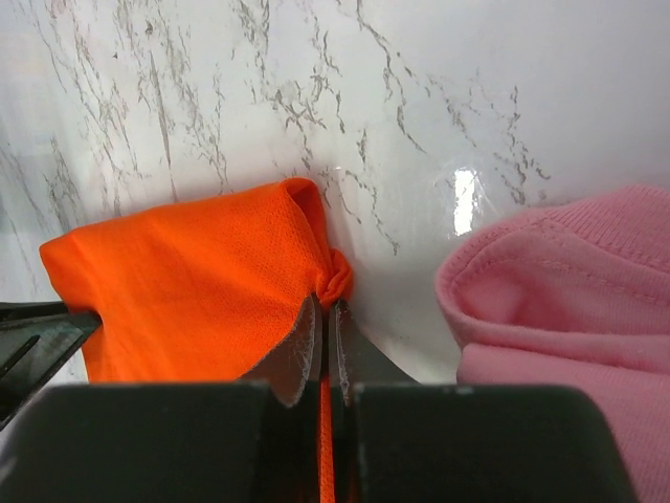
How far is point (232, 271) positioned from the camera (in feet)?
0.55

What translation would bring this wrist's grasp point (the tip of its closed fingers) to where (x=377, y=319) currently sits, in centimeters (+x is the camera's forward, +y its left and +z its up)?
(-0.4, -1.8, -0.3)

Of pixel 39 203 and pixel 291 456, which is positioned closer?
pixel 291 456

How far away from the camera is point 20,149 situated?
0.34 meters

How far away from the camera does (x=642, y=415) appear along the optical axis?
0.07 metres

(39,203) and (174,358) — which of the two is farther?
(39,203)

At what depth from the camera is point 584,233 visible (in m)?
0.09

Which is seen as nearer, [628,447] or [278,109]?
[628,447]

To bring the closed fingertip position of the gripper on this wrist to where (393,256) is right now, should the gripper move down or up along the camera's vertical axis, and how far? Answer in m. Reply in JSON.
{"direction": "up", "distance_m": 0.020}

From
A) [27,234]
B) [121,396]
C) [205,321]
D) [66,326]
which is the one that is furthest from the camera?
[27,234]

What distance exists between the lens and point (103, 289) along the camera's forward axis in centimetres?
24.7

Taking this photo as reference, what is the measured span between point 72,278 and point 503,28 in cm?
28.2

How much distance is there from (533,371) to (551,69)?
0.07 meters

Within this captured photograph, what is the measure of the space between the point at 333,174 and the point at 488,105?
0.06 m

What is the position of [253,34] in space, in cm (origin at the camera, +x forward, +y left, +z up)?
(14.5, 2.8, 7.8)

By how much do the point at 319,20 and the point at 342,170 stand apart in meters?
0.05

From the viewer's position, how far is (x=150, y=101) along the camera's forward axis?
0.20 meters

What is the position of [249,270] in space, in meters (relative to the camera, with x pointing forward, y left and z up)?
(0.160, 0.033, -0.007)

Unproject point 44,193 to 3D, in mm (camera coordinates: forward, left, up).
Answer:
(334, 239, 49)

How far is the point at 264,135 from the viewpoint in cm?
15.6

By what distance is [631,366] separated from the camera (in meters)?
0.08

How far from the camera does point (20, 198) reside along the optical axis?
382 millimetres

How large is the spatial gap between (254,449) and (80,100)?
28.1 cm

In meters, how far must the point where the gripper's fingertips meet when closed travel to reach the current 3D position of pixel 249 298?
0.04

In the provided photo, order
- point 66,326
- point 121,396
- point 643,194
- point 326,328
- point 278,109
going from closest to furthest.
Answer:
point 121,396, point 643,194, point 326,328, point 278,109, point 66,326

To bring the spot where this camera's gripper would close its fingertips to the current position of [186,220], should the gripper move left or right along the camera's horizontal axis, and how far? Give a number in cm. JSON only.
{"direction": "left", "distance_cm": 6.1}
